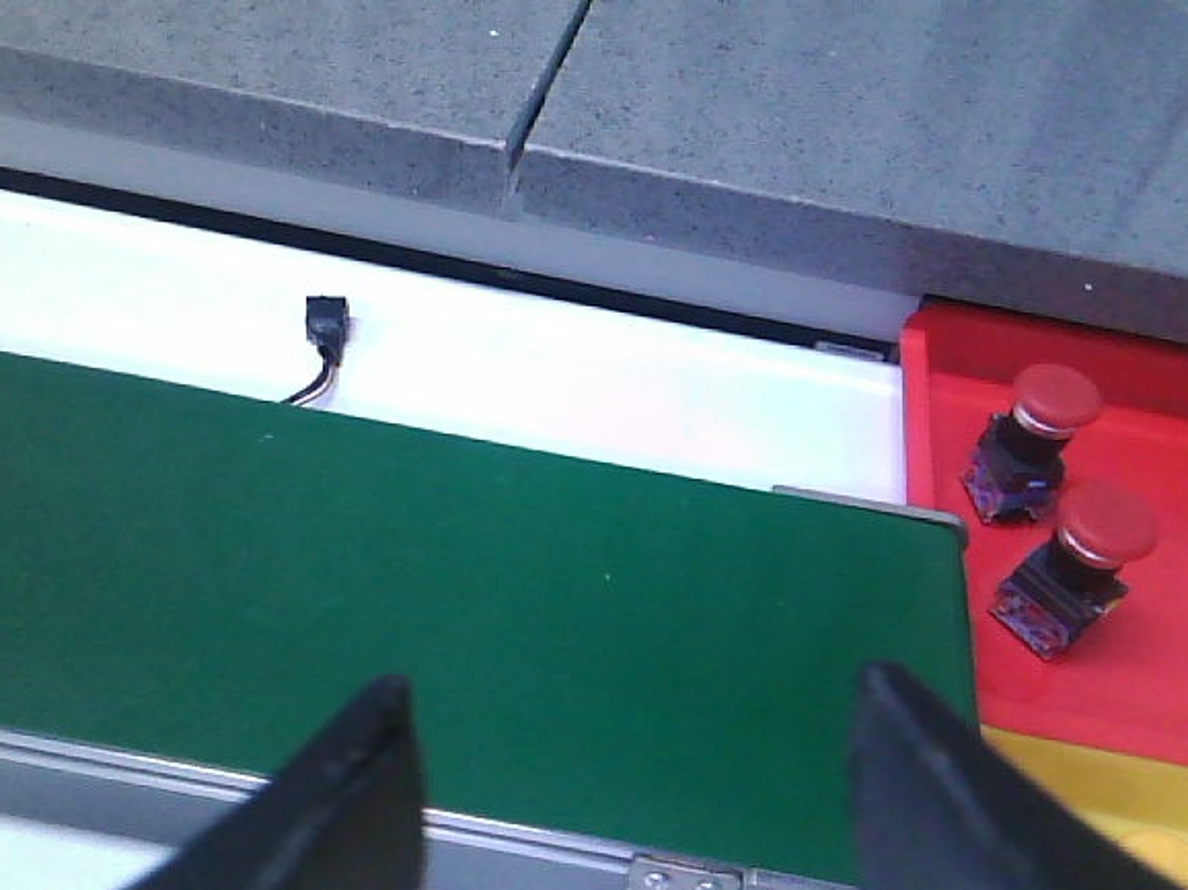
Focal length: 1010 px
**With fingers that open to 90 mm, is the red button at pixel (1108, 525) too wide for the gripper to close around it?**
no

**Up or down in the image: which way must the red button at pixel (1108, 525) move to reach the red tray at pixel (1180, 679)?**
down

**which way would the red tray at pixel (1180, 679) have to go, left or right, to be in the middle of the frame horizontally?**
left

**Tell me: right or left, which way does the red button at pixel (1108, 525) have to move to be centred across the width of the photo?**
left

